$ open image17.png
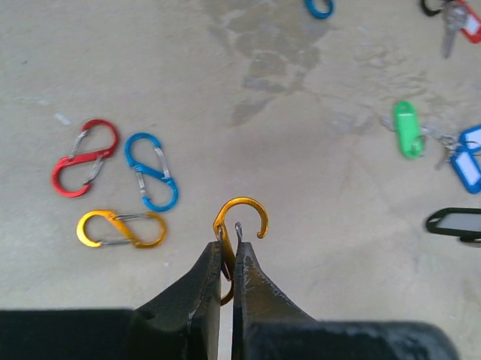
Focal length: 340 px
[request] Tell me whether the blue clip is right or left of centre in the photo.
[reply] left
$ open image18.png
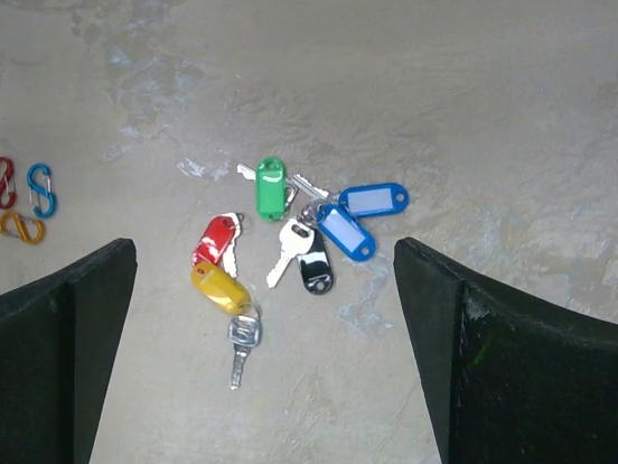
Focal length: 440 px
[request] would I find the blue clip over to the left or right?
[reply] left
